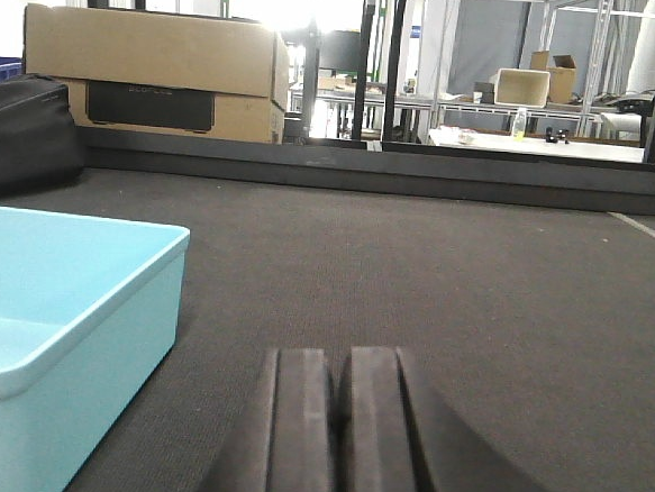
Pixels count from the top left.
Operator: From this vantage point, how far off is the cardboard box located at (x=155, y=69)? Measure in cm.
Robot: It's roughly 121 centimetres from the lens.
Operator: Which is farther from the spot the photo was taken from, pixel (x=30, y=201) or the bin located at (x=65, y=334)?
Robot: Pixel (x=30, y=201) is the more distant one.
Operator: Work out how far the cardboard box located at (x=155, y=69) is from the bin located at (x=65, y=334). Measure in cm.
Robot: It's about 106 centimetres.
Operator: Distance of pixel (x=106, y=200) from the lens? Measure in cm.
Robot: I'd say 96 centimetres.
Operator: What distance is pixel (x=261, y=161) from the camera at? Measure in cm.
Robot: That's 115 centimetres.
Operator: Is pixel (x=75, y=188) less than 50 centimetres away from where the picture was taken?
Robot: no
